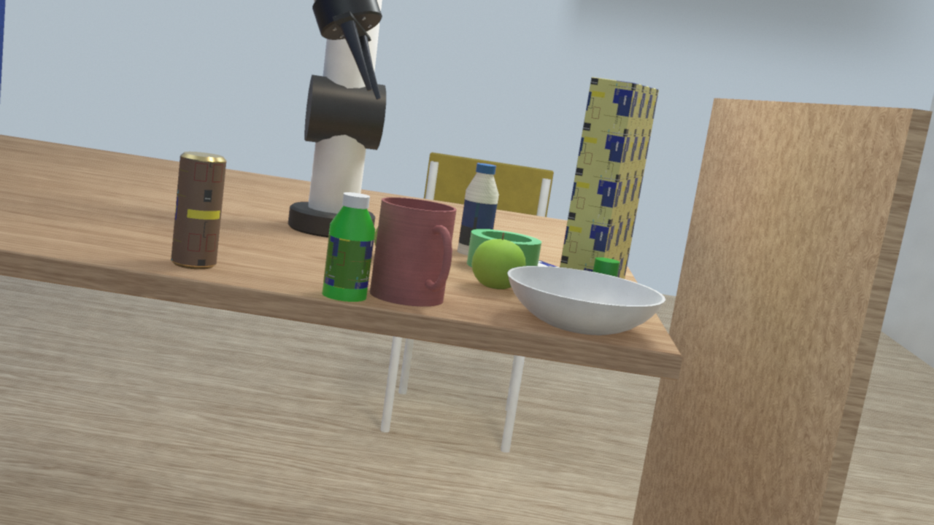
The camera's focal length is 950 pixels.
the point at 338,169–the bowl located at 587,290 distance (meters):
0.5
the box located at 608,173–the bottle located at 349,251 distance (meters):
0.4
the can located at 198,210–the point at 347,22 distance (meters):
0.3
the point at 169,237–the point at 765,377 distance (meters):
0.9
